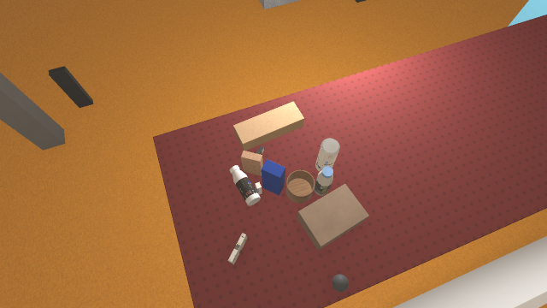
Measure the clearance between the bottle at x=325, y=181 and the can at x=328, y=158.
~3.0 centimetres
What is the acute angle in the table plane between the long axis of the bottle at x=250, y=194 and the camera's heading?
~32°
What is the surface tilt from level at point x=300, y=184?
~1°
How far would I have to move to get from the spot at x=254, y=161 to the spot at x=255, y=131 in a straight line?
~13.7 centimetres
